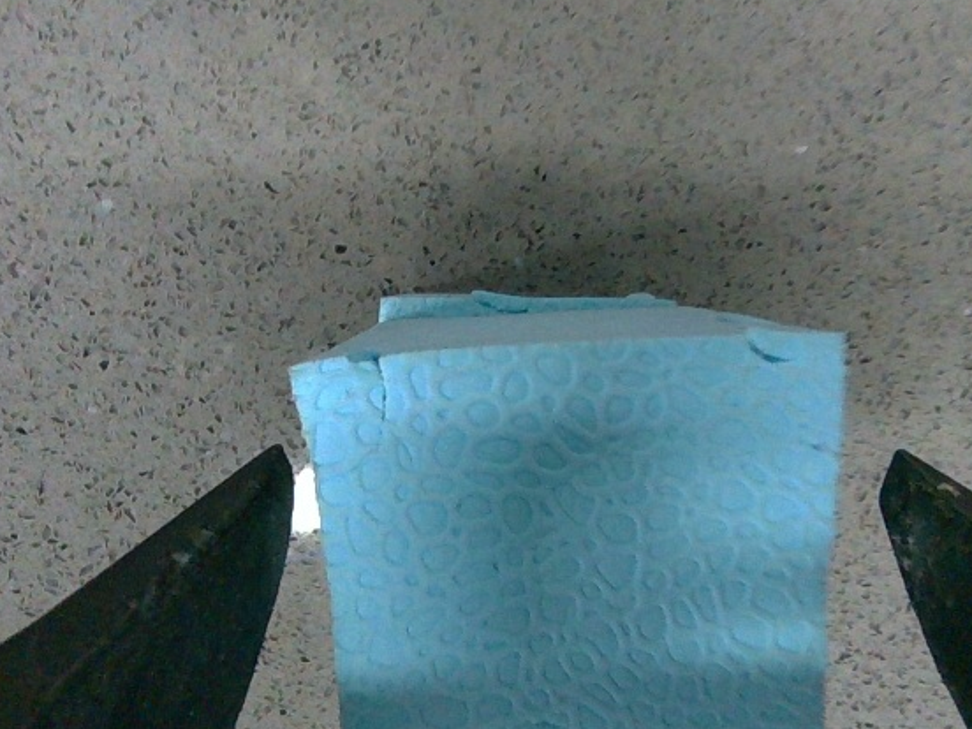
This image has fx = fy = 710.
Prompt: my fingertips and the block @ x=578, y=492: how far apart (inches)?
Response: About 1.1 inches from the block @ x=578, y=492.

